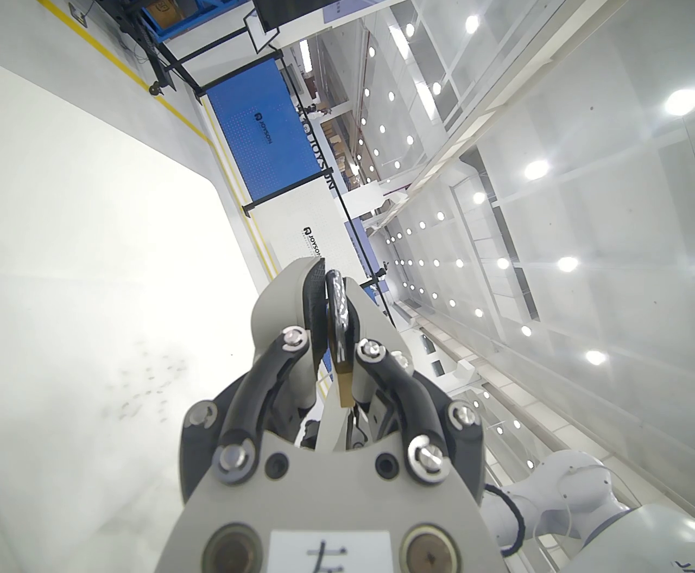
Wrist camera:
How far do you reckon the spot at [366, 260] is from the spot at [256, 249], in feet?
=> Approximately 4.3 ft.
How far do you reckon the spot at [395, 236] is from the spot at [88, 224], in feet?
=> Approximately 26.0 ft.
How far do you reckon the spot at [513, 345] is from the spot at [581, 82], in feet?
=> Approximately 15.3 ft.
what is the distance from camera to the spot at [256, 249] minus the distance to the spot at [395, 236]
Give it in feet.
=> Depth difference is -15.6 ft.
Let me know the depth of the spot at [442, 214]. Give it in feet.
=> 20.4 ft or so.
